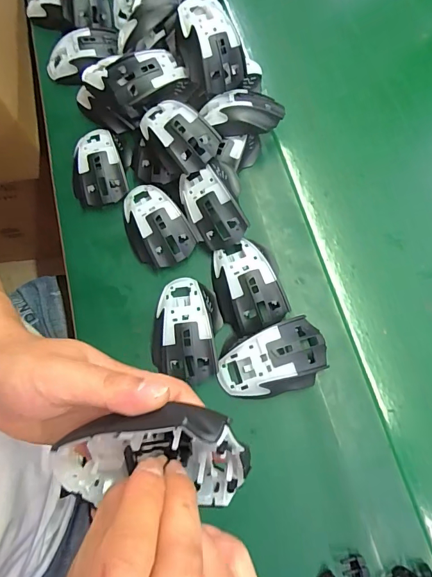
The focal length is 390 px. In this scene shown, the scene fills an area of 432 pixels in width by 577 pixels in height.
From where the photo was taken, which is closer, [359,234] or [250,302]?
[250,302]

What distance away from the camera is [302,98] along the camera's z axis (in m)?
0.544

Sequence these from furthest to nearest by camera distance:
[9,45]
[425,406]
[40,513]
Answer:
[9,45] > [425,406] > [40,513]

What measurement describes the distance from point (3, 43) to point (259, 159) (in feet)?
1.176

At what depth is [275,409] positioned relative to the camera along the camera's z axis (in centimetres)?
42.5

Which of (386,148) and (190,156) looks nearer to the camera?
(190,156)

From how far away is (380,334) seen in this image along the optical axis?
450mm

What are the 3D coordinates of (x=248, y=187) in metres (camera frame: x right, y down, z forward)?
(0.041, -0.130, 0.489)

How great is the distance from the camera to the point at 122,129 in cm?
50.8

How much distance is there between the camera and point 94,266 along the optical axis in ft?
1.560

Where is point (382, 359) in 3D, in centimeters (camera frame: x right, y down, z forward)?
(18.4, 7.7, 44.2)

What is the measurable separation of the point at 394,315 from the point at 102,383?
14.02 inches

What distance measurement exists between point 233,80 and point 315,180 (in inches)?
6.53

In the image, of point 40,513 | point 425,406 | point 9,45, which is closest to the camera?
point 40,513

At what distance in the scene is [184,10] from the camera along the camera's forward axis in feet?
1.446

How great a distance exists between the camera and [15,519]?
0.348m

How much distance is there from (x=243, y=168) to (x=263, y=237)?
0.098 m

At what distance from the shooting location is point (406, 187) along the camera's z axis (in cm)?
48.9

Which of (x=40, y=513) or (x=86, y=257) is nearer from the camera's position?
(x=40, y=513)

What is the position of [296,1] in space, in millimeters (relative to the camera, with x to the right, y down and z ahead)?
(135, -481, 613)

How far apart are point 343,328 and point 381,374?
0.201 ft

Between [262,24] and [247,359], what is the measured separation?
0.564 meters

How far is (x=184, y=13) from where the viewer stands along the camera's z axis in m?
0.441
